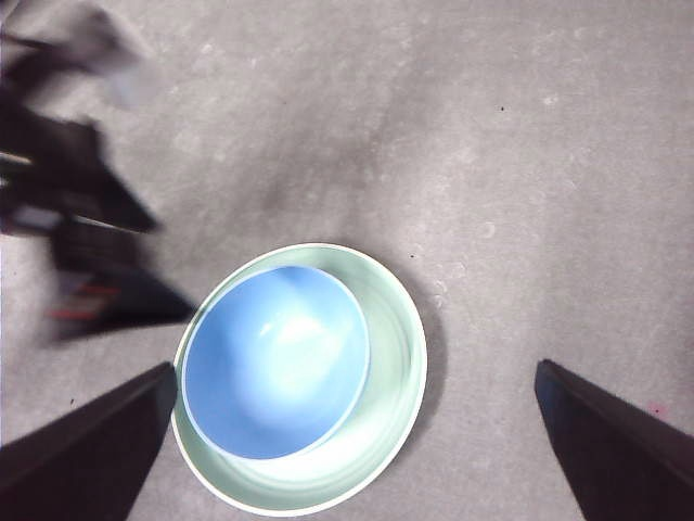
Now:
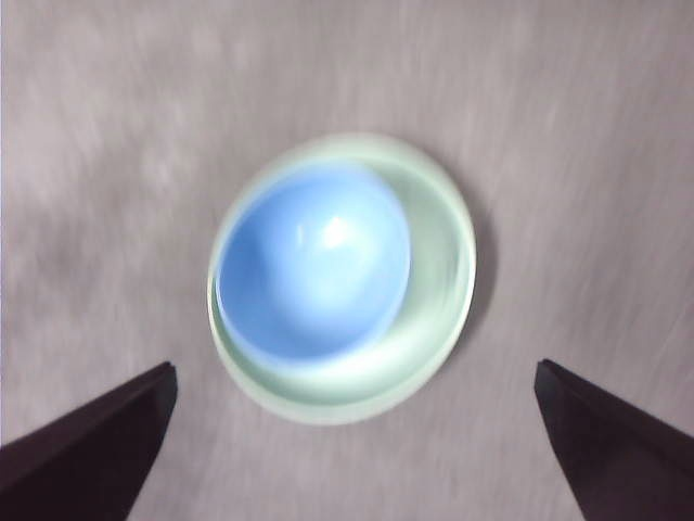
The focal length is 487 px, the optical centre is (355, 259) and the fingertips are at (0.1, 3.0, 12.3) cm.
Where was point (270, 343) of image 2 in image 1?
[231, 437]
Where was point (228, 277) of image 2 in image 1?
[193, 370]
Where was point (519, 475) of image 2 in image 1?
out of view
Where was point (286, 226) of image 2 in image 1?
[252, 321]
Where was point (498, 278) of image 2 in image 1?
[447, 373]
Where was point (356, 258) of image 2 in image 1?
[318, 352]
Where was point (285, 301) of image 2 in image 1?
[247, 396]
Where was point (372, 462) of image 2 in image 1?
out of view
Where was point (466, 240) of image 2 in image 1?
[418, 335]
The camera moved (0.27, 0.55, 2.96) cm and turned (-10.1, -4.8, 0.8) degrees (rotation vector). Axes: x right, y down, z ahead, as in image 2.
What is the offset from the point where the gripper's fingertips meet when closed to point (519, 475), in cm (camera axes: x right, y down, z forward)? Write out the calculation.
Match in image 1: out of view, so can't triangulate
Depth by eye ≈ 28.7 cm
Right of the camera = (x - centre x) * depth / focal length = (519 - 355) * 28.7 / 487 = 9.7 cm
Down from the camera = (y - centre y) * depth / focal length = (475 - 259) * 28.7 / 487 = 12.7 cm
Offset = (right, down, depth) - fingertips = (9.7, 12.7, 28.7) - (0.1, 3.0, 12.3) = (9.6, 9.7, 16.4) cm
Between the fingers? no
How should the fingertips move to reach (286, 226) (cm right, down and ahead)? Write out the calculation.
Match in image 1: (252, 321)
Lens distortion: small, but the shift is too small to rely on once the turn is undone
Depth by eye ≈ 36.9 cm
Right of the camera = (x - centre x) * depth / focal length = (286 - 355) * 36.9 / 487 = -5.2 cm
Down from the camera = (y - centre y) * depth / focal length = (226 - 259) * 36.9 / 487 = -2.5 cm
Offset = (right, down, depth) - fingertips = (-5.2, -2.5, 36.9) - (0.1, 3.0, 12.3) = (-5.3, -5.5, 24.6) cm
Between the fingers? no
